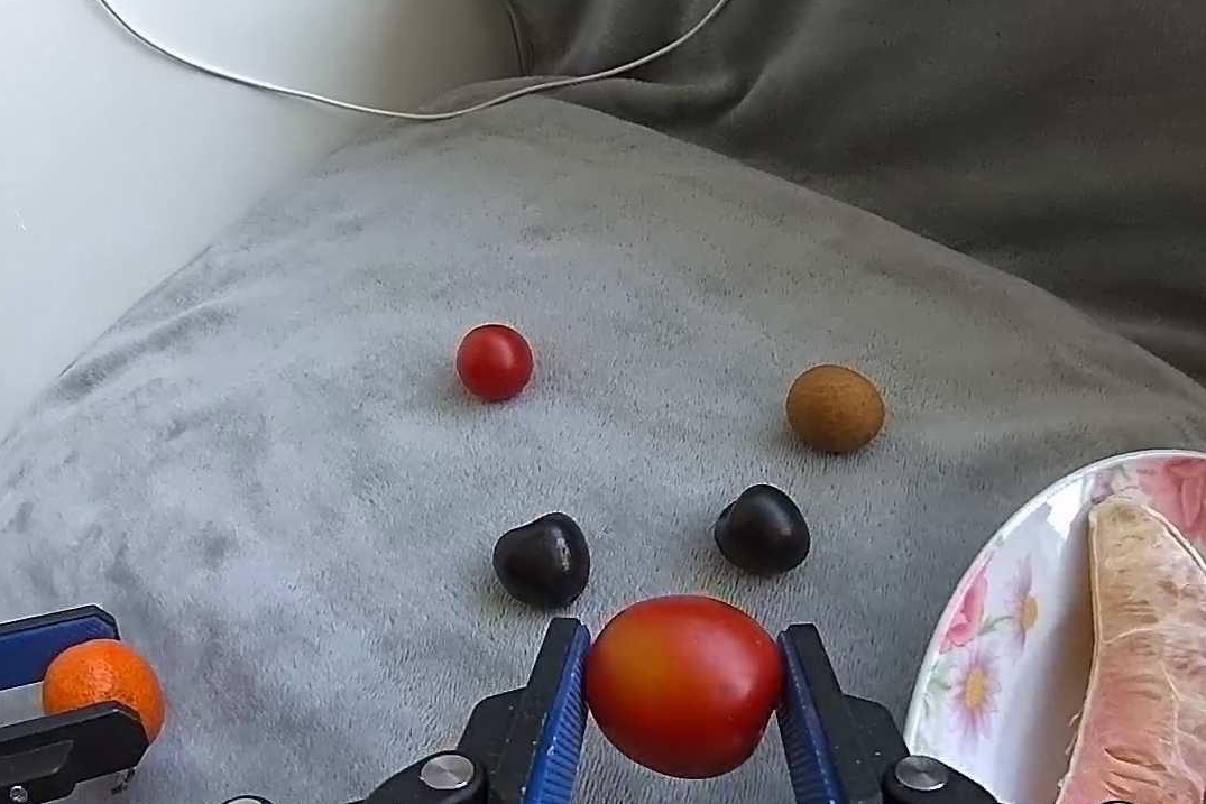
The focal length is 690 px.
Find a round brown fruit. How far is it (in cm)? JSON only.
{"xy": [836, 407], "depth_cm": 18.8}
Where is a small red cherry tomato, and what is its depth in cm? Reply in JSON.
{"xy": [494, 362], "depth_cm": 21.5}
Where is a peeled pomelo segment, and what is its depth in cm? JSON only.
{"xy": [1148, 668], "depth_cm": 12.5}
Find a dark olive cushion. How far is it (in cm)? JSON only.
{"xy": [1064, 96], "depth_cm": 20.4}
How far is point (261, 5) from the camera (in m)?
0.259
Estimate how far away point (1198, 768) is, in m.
0.107
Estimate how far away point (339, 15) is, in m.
0.298
